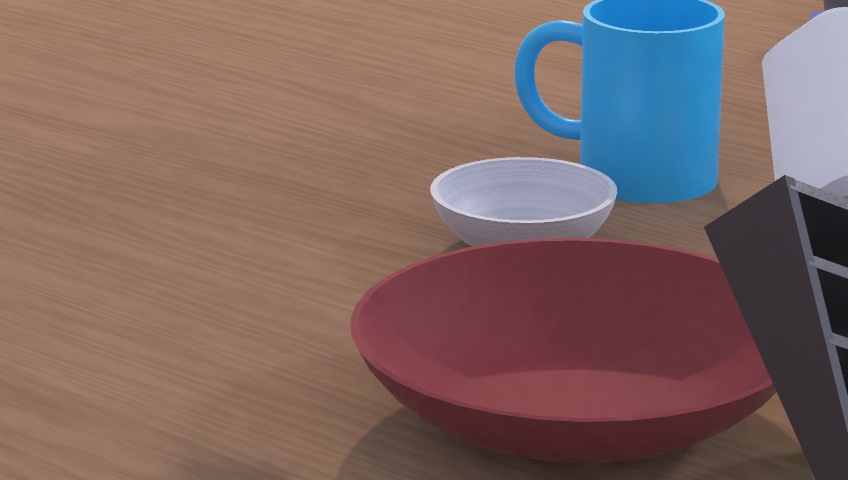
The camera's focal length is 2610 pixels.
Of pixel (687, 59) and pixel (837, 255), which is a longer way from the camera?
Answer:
pixel (687, 59)
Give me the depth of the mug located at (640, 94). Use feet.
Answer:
4.0
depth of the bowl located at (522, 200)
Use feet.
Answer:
4.0
